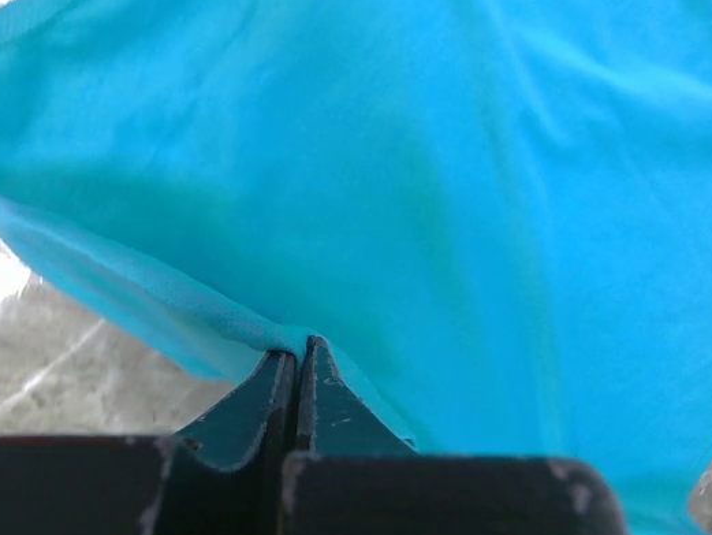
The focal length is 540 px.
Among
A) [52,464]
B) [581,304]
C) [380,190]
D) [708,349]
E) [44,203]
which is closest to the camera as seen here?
[52,464]

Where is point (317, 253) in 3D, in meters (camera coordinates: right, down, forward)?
(-0.021, -0.007, 0.285)

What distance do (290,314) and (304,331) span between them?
1.3cm

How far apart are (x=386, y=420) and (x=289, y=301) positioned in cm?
9.8

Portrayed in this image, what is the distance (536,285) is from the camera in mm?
348

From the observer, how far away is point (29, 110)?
218mm

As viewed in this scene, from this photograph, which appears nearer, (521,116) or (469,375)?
(521,116)

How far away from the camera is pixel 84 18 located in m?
0.218

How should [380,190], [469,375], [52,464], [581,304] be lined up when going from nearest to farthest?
[52,464]
[380,190]
[469,375]
[581,304]

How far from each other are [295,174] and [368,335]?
0.101 m

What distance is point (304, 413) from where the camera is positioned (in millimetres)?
90

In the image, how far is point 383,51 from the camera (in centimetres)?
27.7

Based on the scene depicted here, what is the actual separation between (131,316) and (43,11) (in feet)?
0.438

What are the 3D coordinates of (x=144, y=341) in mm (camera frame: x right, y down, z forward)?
(-105, 37, 258)

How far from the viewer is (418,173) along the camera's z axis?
29.8cm

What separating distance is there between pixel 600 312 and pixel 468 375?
0.370 feet

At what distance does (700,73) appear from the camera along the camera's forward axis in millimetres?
365

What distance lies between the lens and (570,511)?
3.1 centimetres

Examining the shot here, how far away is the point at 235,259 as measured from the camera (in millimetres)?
268

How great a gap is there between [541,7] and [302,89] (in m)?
0.148

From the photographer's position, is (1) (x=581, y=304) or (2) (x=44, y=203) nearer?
(2) (x=44, y=203)

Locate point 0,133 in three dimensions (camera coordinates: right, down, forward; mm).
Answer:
(-148, -56, 215)

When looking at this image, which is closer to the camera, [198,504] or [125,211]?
[198,504]
